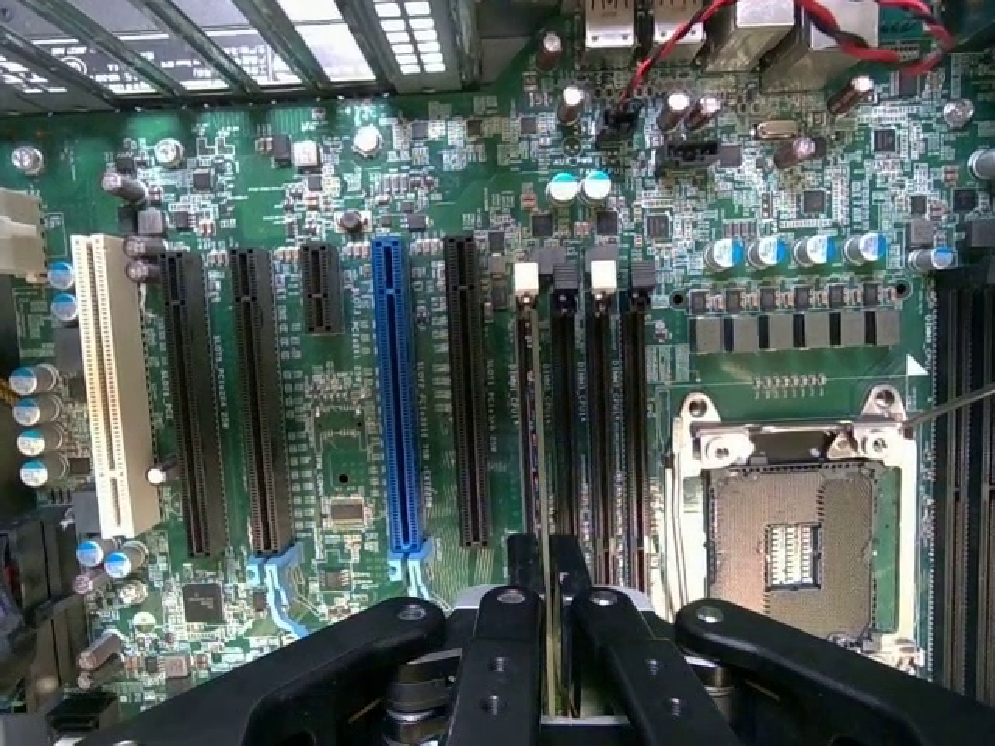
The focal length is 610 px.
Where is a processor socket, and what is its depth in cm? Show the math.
Position in the image: (793, 544)
Edge pixels: (658, 520), (918, 520)
Apparent size = 918 - 658 = 260 px
Physical size ~ 8.0 cm
Distance = focal length * physical size / apparent size = 610 * 8.0 / 260 = 18.8 cm
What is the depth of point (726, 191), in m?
0.178
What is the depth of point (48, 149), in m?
0.178
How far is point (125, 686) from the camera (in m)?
0.193
